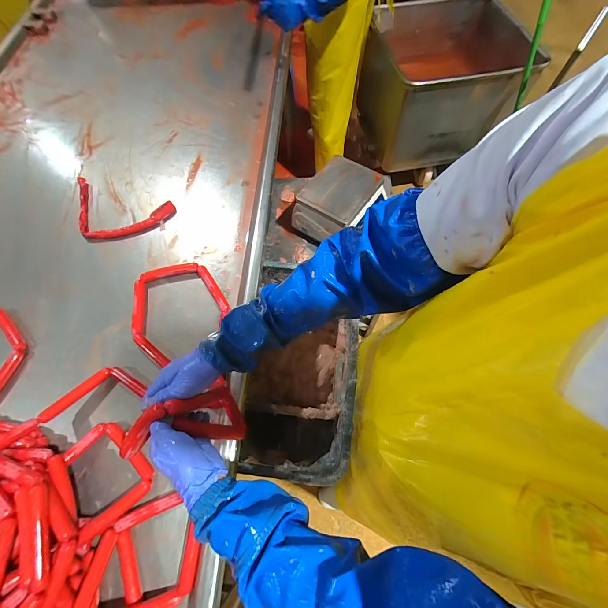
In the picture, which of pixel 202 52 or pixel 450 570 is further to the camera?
pixel 202 52

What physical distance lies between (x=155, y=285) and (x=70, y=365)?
10.00 inches

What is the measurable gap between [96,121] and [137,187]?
15.29 inches

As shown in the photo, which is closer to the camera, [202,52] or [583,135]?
[583,135]

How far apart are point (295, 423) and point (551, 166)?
0.872 meters

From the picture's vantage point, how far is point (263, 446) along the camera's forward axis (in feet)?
2.834

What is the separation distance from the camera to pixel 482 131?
1470mm

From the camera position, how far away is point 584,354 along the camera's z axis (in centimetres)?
15.7

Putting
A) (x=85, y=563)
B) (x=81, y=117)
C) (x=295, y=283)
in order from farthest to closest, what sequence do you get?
(x=81, y=117) > (x=85, y=563) > (x=295, y=283)

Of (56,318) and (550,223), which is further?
(56,318)

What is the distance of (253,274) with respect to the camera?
29.67 inches

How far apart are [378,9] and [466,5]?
0.530 m

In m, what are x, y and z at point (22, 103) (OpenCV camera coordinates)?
(-1.035, -0.736, 1.099)

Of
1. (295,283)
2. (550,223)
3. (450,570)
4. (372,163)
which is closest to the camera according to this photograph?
(550,223)

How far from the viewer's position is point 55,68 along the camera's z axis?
1225mm

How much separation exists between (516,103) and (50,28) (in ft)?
6.830

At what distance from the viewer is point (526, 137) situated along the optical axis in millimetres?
214

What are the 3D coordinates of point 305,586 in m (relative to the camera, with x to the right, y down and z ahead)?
(0.001, 0.271, 0.287)

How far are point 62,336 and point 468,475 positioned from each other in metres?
0.865

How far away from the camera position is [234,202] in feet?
2.809

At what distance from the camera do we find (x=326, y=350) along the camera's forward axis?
92.9 centimetres

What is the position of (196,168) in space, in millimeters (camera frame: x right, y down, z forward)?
(-328, -412, 910)

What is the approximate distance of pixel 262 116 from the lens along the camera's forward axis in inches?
39.50
